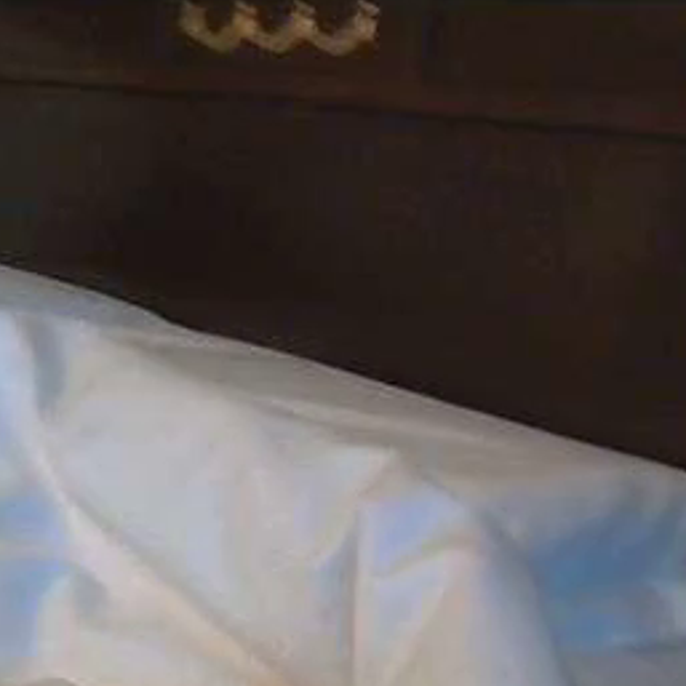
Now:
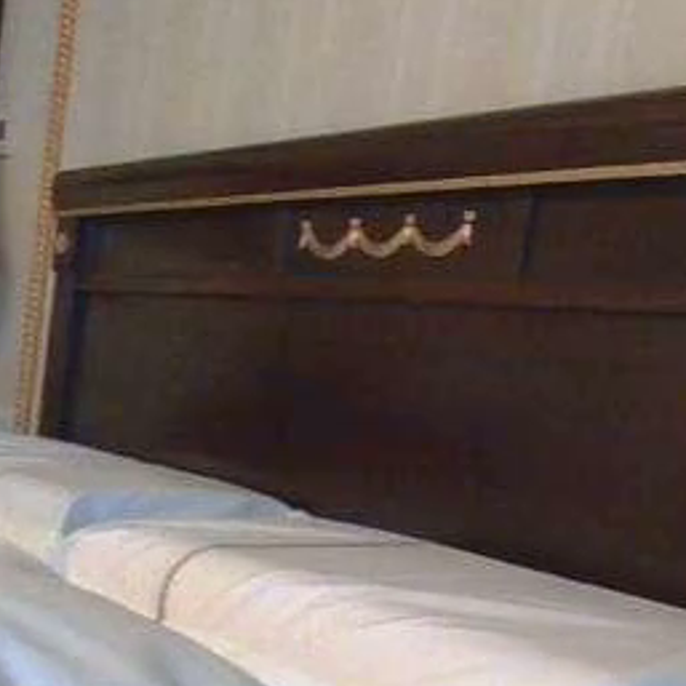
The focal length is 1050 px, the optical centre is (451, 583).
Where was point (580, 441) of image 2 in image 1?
[473, 263]
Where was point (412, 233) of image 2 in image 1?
[306, 24]
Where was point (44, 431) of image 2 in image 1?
out of view
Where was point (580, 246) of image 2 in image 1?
[484, 48]
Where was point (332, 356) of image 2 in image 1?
[218, 159]
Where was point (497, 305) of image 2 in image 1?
[394, 110]
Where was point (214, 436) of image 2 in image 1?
[93, 244]
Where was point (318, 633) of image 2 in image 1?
[175, 439]
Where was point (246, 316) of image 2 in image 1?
[127, 110]
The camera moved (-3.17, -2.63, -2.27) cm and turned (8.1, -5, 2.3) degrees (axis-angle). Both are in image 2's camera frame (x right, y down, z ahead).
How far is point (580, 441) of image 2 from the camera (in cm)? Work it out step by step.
Same point in image 1: (473, 263)
Lens distortion: small
Corrected for the turn = (473, 263) rotated by (-8.1, 5, -2.3) degrees = (553, 416)
Shift in x = 553 − 580 = -27 px
Pixels from centre = 553 − 451 = 102 px
Depth = (focal length × move right − pixels from centre × move ahead) ÷ shift = (1050 × (-3.17) − 102 × (-2.27)) ÷ (-27) = (-3328.5 − (-231.54)) ÷ (-27) = -3096.96 ÷ (-27) = 114.7 cm
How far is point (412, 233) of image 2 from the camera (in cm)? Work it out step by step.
Same point in image 1: (306, 24)
Lens distortion: too large to triangulate
Depth by eye ≈ 133.6 cm
